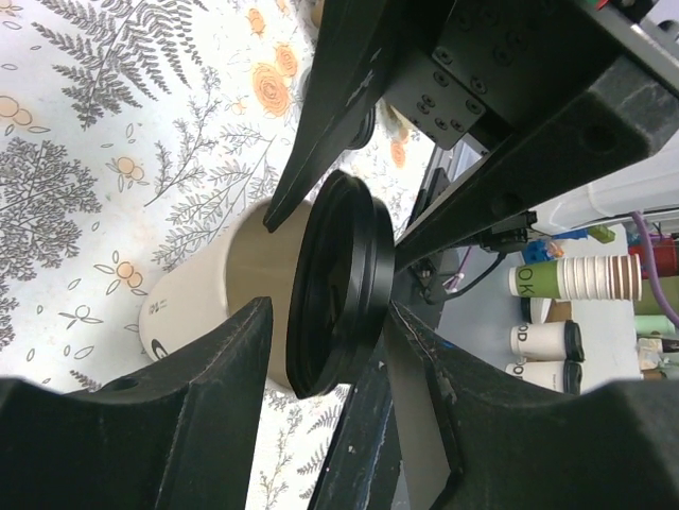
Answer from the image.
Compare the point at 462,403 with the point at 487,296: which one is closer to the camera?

The point at 462,403.

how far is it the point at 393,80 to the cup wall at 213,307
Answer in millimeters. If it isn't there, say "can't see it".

118 millimeters.

